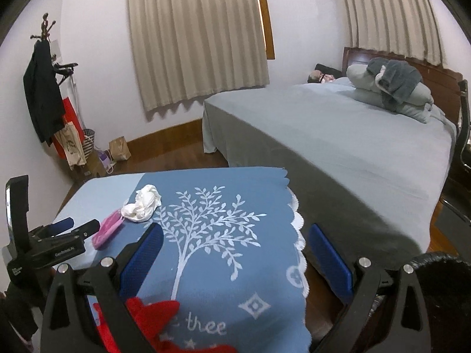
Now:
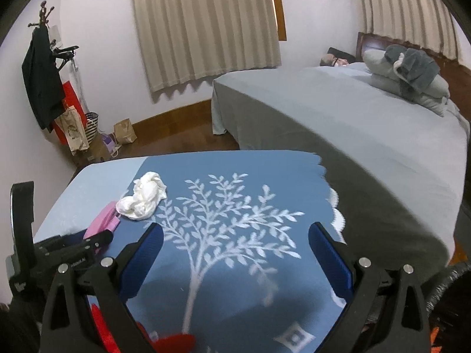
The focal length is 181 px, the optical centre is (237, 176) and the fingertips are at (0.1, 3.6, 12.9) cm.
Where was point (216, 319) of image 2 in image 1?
[196, 290]
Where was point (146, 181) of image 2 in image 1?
[145, 192]
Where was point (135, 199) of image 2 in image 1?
[137, 205]
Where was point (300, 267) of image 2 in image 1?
[260, 253]
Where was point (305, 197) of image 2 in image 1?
[270, 203]
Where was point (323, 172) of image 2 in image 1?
[287, 183]
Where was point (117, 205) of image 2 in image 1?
[122, 210]
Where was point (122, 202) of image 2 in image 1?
[126, 208]
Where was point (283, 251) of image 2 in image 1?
[248, 242]
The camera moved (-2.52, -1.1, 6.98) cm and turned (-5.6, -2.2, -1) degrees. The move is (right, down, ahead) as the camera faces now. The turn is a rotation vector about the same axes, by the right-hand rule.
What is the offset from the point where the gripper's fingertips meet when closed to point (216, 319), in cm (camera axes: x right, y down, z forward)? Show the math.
In image 1: (196, 290)
Lens distortion: too large to triangulate
Depth by eye: about 12.2 cm
Right of the camera: about -1.8 cm
Down from the camera: about 12.7 cm
From the fingertips = (right, down, depth) - fingertips = (-1.8, 12.7, 12.2) - (0.1, 3.6, 12.9) = (-1.9, 9.1, -0.7) cm
Between the fingers? no
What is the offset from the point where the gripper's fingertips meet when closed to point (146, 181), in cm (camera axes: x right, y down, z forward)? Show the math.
In image 1: (145, 192)
Lens distortion: small
With the camera's turn undone = (145, 192) rotated by (5.6, 2.2, 1) degrees = (154, 173)
Disparity in x = 154 - 146 = 8 px, too small to triangulate
Depth by eye: about 22.4 cm
Right of the camera: about -12.3 cm
Down from the camera: about 0.8 cm
From the fingertips = (right, down, depth) - fingertips = (-12.3, 0.8, 22.4) - (0.1, 3.6, 12.9) = (-12.4, -2.8, 9.5) cm
Between the fingers? no
